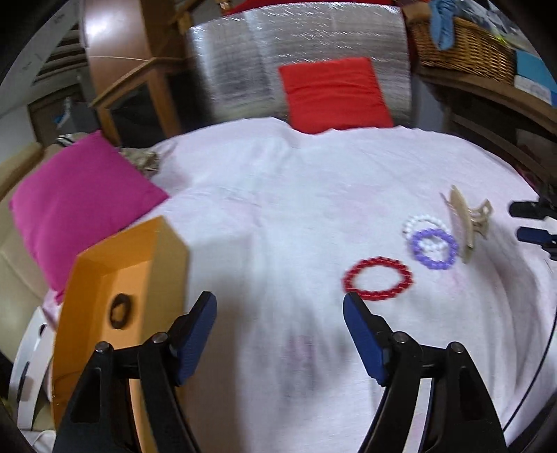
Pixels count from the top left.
deeper object, the orange box at (122, 279) vs the red cushion at (334, 94): The red cushion
the point at (378, 400) → the orange box at (122, 279) length: 34.5 centimeters
the point at (449, 249) distance from viewpoint: 18.4 centimeters
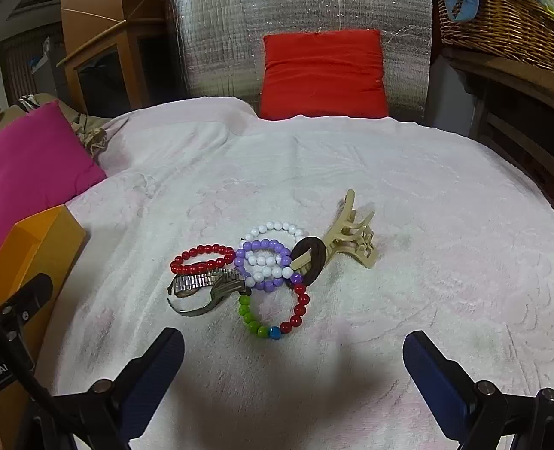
deeper object, the metal watch at (205, 281) vs the point at (462, 99): The point at (462, 99)
the point at (162, 307) → the point at (462, 99) length: 116.8 centimeters
the red cushion at (324, 73) distance from viewpoint: 71.7 centimeters
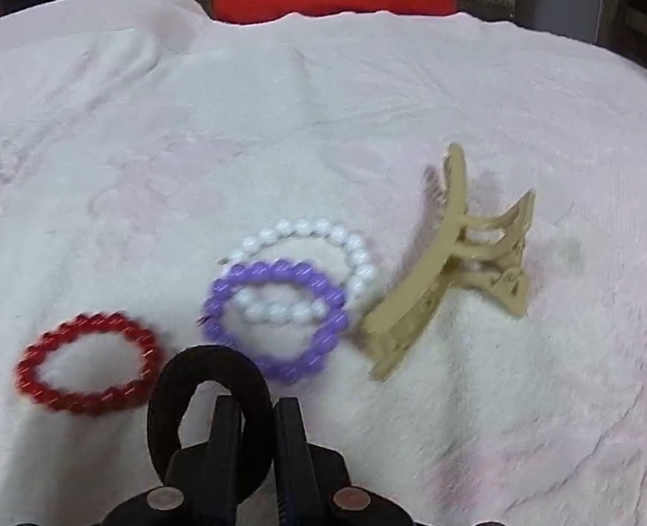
deeper object, the point at (180, 58) vs the point at (394, 145): The point at (180, 58)
the point at (551, 218) → the point at (71, 244) length: 26.3 centimeters
the point at (71, 244) distance from viewpoint: 22.6 centimeters
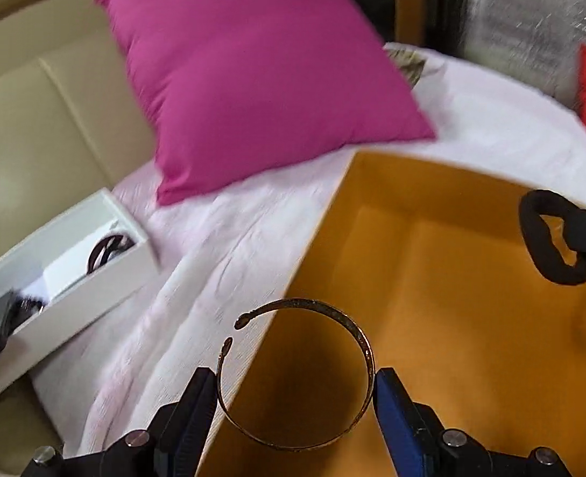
deeper object, the open orange cardboard box at (481, 297) vs the point at (306, 146): The point at (306, 146)
the open orange cardboard box at (481, 297) → the point at (407, 201) length: 10.1 centimeters
the point at (219, 41) distance from viewpoint: 30.3 centimeters
